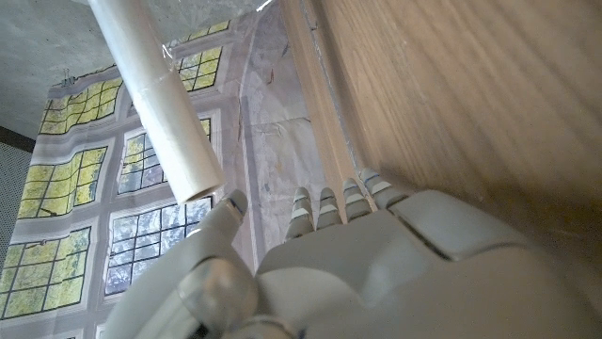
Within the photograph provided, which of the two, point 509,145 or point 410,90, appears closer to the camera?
point 509,145

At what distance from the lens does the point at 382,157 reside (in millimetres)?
197

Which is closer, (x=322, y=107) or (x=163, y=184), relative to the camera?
(x=322, y=107)

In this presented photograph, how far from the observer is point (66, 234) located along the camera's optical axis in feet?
1.937

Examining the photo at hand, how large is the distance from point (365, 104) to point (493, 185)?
135 mm

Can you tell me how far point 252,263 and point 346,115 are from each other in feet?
1.197

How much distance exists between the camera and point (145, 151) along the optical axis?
1.989ft

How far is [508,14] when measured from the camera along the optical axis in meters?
0.075

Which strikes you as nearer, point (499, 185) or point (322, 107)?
point (499, 185)

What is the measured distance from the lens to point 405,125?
0.150m

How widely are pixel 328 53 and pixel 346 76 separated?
0.070m

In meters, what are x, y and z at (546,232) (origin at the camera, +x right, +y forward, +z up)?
(0.092, 0.078, -0.019)

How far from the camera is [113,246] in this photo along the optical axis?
0.518 metres

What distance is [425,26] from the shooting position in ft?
0.369

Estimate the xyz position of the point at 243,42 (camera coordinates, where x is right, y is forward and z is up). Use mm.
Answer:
(-184, 723, 420)

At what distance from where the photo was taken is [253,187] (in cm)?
53.8

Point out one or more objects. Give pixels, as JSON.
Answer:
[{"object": "roll", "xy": [154, 94]}]

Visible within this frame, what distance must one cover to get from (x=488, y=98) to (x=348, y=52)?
0.537 feet
